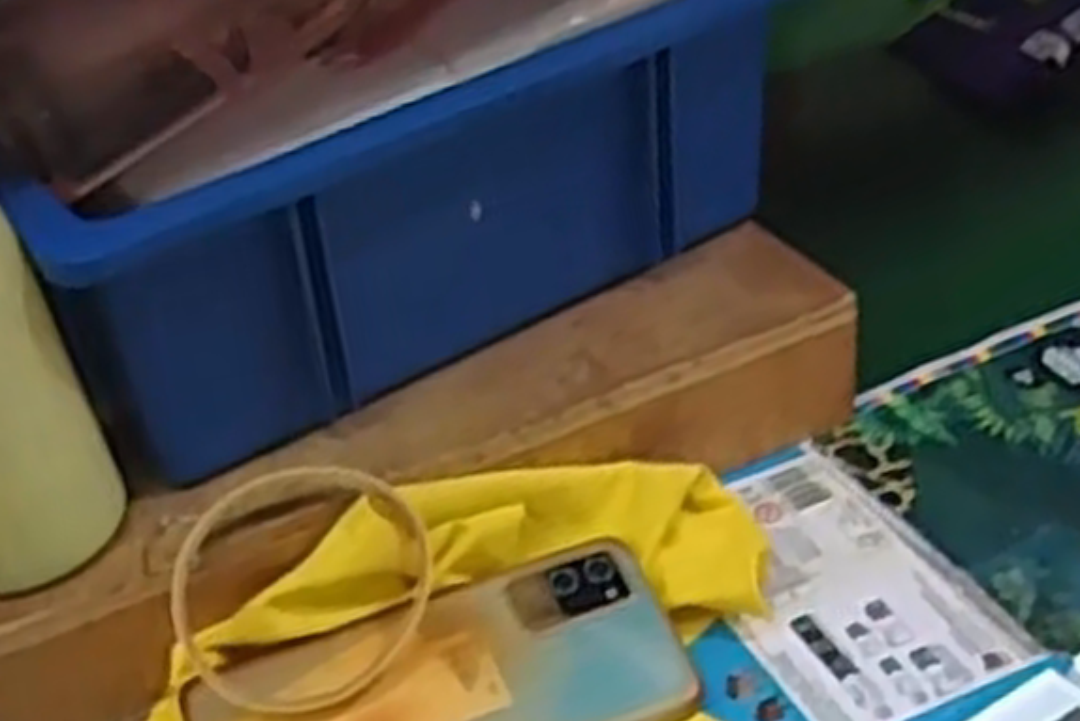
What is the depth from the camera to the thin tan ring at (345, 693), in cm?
50.9
